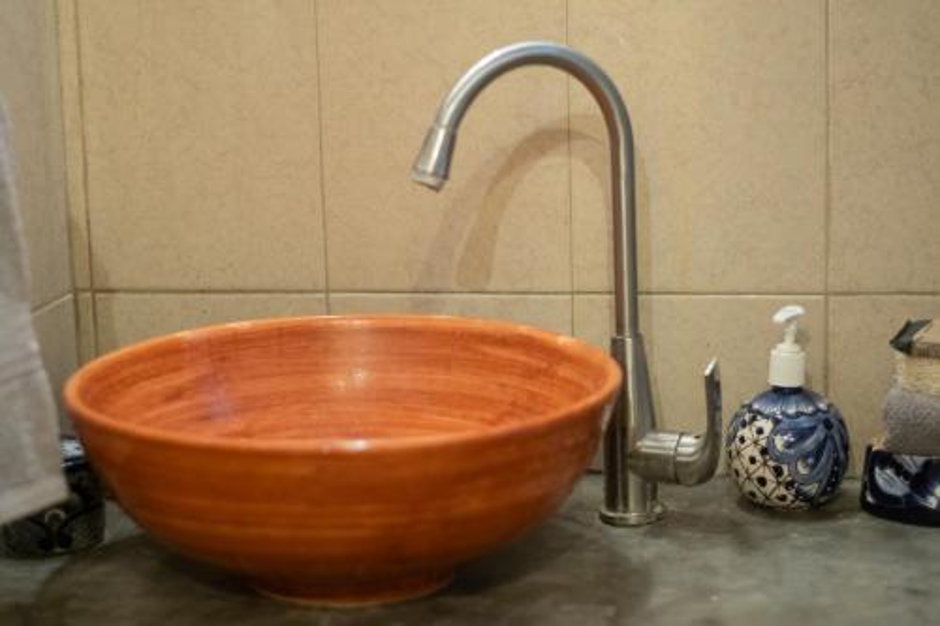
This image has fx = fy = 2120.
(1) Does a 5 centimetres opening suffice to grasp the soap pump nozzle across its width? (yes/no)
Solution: Yes
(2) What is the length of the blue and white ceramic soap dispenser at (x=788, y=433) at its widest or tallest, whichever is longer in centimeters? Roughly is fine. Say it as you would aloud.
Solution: Sixteen centimetres
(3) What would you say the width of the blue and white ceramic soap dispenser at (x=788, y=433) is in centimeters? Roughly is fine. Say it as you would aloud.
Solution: Nine centimetres
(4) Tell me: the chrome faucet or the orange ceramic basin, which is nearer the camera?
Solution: The orange ceramic basin
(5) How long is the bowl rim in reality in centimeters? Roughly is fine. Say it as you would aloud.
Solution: Forty centimetres
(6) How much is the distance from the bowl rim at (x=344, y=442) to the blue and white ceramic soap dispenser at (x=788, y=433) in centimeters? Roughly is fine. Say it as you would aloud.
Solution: Forty-two centimetres
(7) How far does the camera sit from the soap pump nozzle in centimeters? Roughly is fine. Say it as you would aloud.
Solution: One hundred seventy centimetres
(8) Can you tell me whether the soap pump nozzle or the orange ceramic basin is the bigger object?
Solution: The orange ceramic basin
